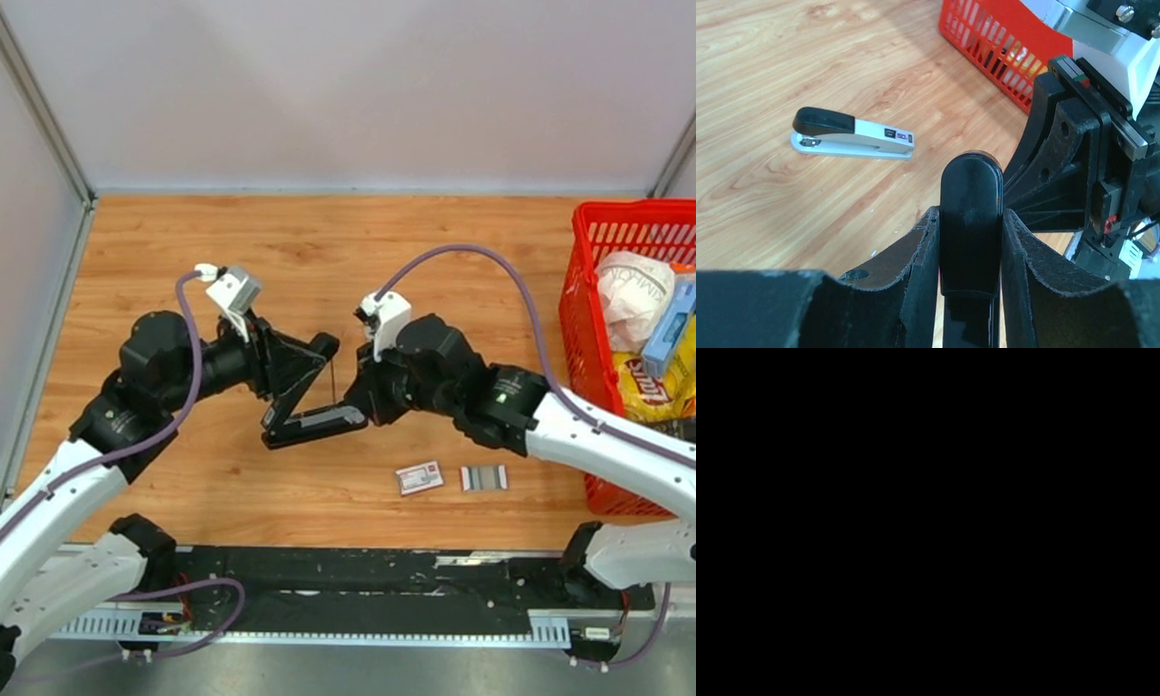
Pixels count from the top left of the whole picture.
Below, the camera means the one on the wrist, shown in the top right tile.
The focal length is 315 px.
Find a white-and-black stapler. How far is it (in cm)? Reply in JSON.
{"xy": [853, 138], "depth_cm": 39.2}
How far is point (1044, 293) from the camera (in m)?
0.059
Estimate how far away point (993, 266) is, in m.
0.134
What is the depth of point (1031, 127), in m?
0.190
